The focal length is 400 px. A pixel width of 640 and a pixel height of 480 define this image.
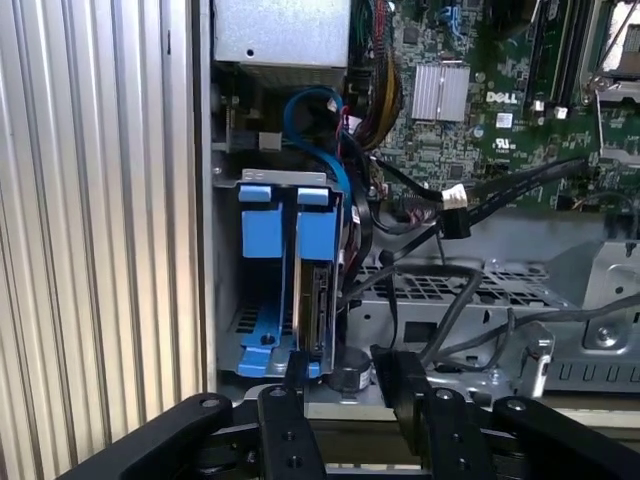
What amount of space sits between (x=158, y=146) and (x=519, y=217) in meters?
0.336

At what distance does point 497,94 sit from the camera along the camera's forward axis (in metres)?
0.325

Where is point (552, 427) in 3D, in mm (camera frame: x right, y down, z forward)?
(57, 45, 96)

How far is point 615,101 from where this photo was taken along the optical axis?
32.7cm

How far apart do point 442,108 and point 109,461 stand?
32.0 cm

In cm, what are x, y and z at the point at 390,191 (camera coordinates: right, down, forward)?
(6.1, -4.6, 34.5)

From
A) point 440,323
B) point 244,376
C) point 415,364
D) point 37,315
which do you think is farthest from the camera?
point 37,315

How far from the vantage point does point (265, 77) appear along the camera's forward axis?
219 mm

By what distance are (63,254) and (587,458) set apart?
0.421 m

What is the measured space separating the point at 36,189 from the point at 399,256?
0.337 meters

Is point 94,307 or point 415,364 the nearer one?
point 415,364

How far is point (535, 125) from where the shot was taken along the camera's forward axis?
331 mm

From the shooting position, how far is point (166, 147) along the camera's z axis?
0.353 m

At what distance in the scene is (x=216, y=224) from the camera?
8.25 inches

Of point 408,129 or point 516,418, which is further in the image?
point 408,129

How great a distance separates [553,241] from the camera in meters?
0.372

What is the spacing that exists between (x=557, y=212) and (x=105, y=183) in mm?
418

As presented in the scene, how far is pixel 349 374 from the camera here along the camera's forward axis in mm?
254

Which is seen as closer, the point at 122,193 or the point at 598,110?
the point at 598,110

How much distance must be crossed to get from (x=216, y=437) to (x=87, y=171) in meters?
0.337

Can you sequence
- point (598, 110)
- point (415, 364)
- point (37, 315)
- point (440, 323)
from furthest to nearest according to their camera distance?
point (37, 315)
point (598, 110)
point (440, 323)
point (415, 364)

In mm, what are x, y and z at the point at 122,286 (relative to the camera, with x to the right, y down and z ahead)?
(-193, 41, 384)

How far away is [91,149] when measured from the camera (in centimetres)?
35.1
